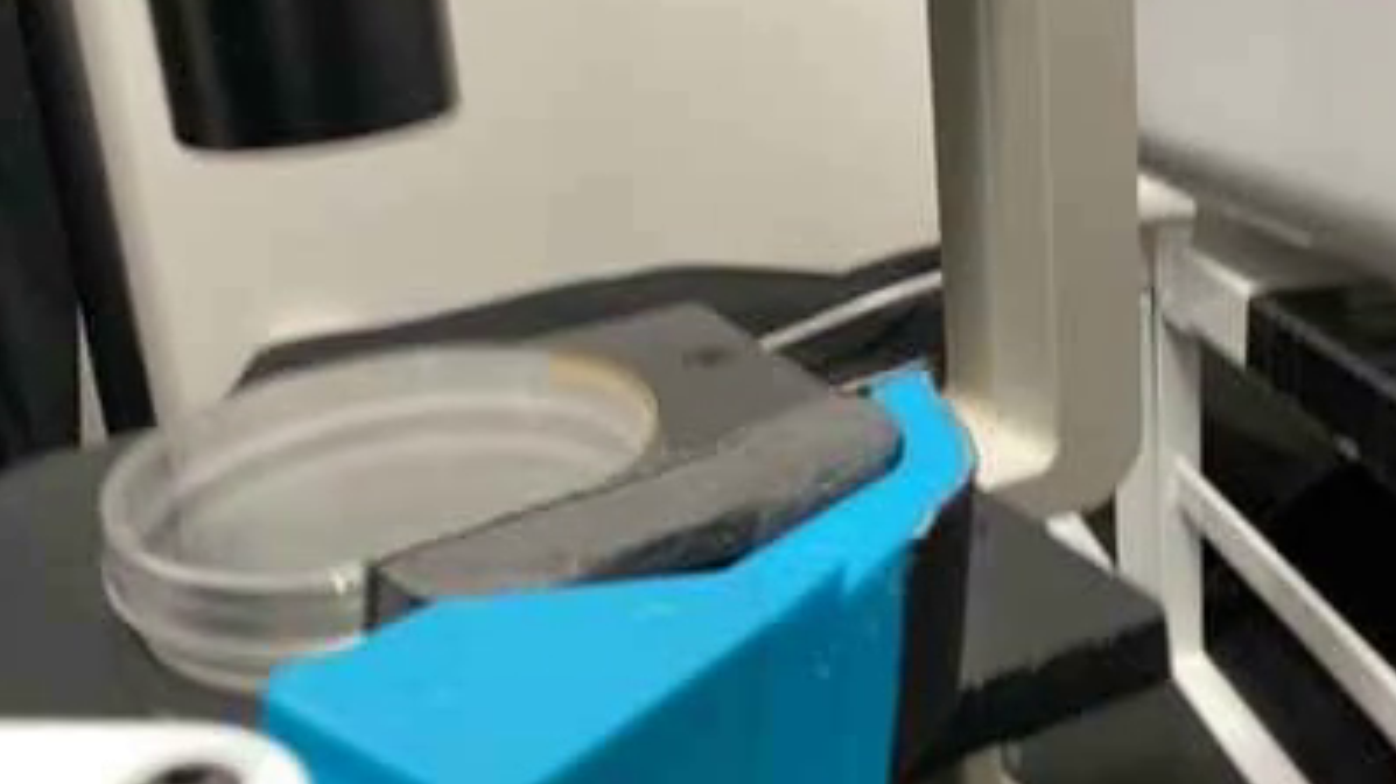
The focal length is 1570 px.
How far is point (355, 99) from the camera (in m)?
0.230
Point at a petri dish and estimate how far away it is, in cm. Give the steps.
Location: (246, 512)
Opposite edges: (112, 604), (613, 364)
Apparent span = √((613 - 112)² + (604 - 364)²) = 556 px
True span ≈ 9.4 cm
Distance from the camera = focal length · true span / apparent span = 1570 · 9.4 / 556 = 26.5 cm
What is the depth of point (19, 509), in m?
0.306
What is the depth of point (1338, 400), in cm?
38.8
